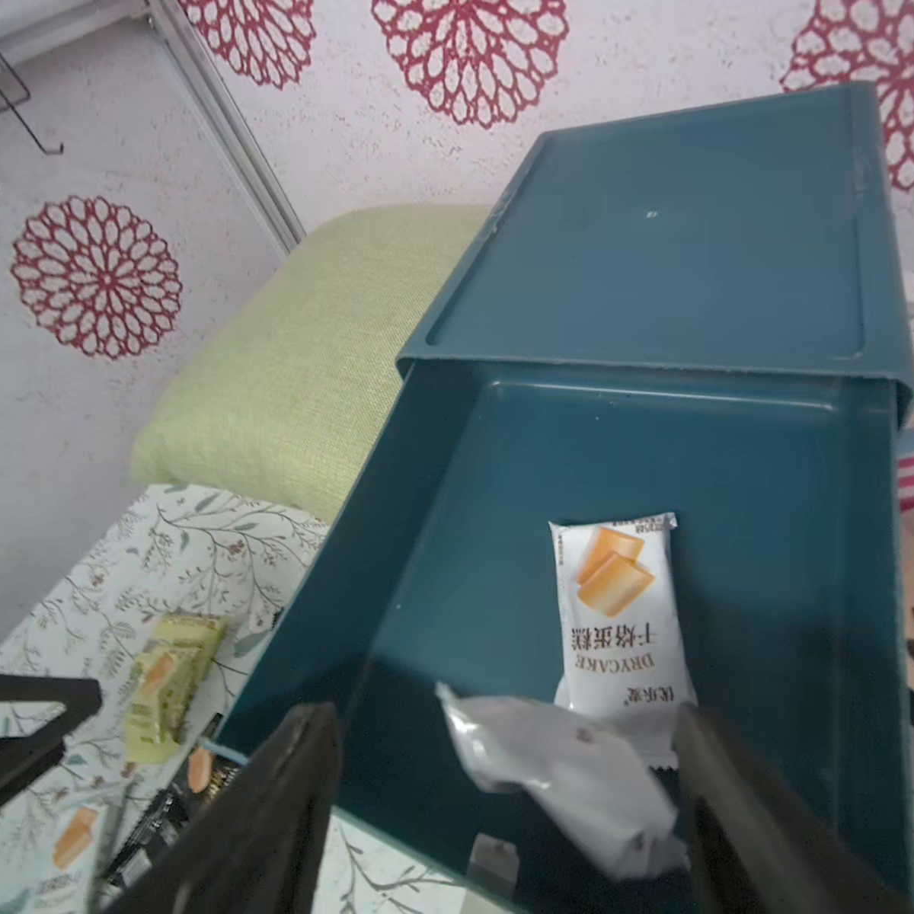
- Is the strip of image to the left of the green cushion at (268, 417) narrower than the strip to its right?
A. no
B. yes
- B. yes
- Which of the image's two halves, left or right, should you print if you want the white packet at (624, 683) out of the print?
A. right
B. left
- B. left
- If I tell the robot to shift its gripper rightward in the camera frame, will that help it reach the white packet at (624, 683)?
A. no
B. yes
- B. yes
